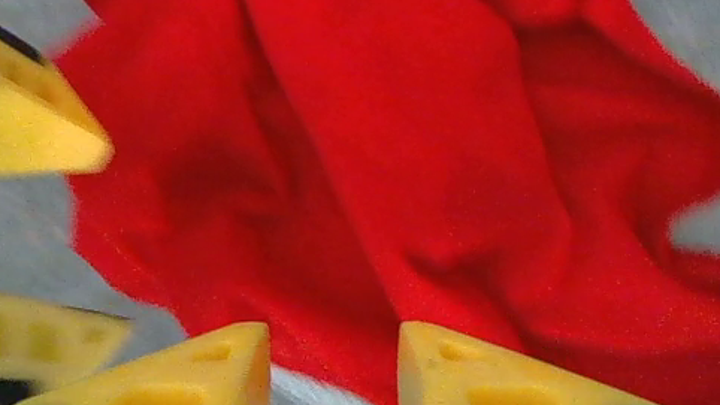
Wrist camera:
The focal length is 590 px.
Euclidean distance, fingertips → the red cloth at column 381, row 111? Use millimetres. Answer: roughly 117 millimeters
